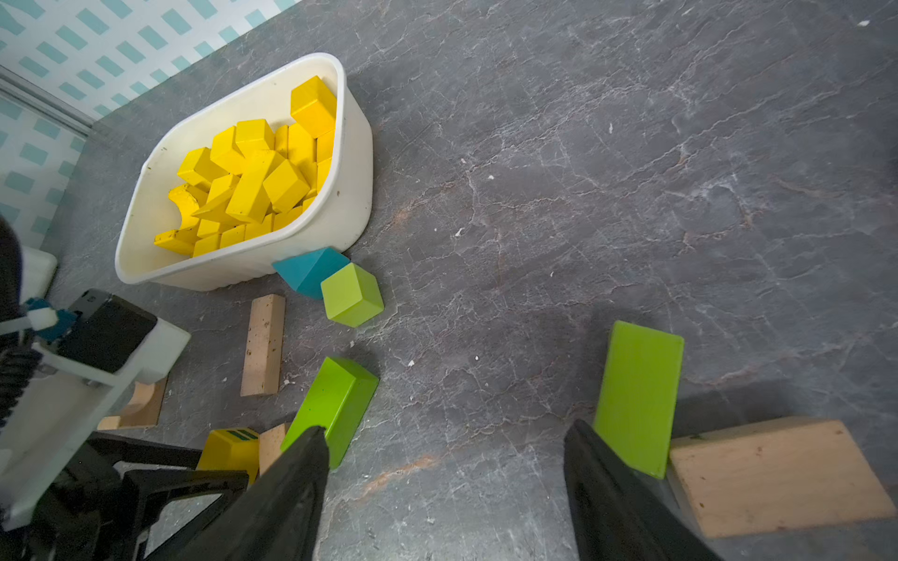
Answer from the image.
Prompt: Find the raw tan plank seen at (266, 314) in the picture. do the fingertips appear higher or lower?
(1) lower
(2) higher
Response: 1

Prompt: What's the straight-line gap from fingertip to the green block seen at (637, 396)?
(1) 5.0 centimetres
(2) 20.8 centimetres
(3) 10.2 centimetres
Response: 3

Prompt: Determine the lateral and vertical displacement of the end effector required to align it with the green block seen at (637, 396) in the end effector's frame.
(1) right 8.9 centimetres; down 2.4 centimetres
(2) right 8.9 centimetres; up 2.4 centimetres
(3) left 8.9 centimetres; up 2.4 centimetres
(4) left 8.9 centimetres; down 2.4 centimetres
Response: 1

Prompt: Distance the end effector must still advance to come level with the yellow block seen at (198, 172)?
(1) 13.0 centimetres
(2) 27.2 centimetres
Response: 2

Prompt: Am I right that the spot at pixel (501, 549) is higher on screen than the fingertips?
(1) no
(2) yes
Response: 1

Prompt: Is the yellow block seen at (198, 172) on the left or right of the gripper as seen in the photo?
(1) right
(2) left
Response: 2

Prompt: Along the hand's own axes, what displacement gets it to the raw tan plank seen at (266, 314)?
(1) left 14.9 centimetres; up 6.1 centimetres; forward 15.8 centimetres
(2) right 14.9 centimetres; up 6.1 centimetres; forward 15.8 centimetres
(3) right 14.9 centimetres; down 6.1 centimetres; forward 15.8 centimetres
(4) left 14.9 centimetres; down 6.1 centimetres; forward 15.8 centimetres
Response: 4

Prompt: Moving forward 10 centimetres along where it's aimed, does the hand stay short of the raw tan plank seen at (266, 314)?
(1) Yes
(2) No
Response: 1

